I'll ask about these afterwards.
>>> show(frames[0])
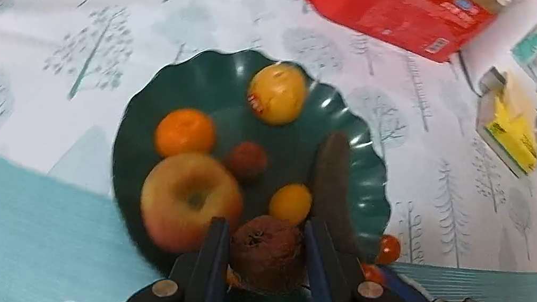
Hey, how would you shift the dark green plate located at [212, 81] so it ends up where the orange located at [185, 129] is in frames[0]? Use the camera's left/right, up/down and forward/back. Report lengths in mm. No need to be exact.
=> left by 10 mm / down by 48 mm / back by 61 mm
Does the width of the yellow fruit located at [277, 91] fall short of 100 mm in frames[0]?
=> yes
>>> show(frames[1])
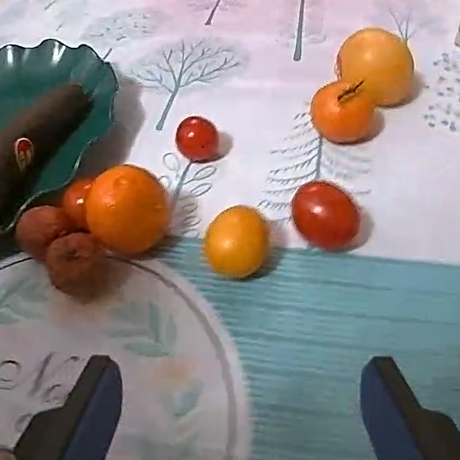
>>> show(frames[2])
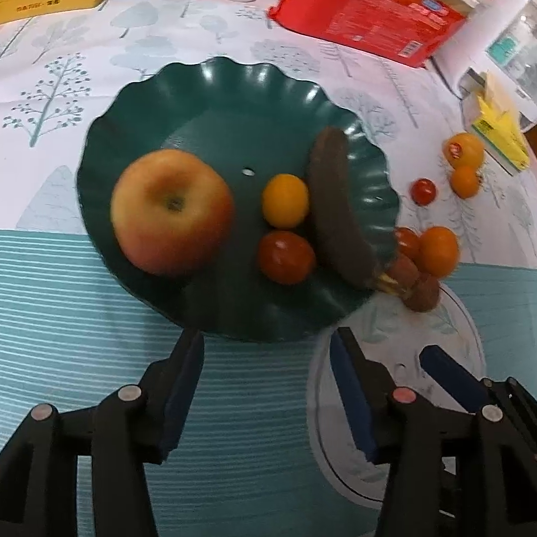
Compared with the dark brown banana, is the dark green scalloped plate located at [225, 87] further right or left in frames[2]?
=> left
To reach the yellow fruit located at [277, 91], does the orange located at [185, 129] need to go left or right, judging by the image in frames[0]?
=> right
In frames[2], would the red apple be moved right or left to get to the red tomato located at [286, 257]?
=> right
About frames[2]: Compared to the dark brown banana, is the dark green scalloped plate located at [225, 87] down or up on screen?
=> up
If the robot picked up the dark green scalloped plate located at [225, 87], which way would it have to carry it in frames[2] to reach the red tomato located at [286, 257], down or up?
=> down
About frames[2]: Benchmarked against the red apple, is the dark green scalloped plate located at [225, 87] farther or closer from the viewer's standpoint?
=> farther
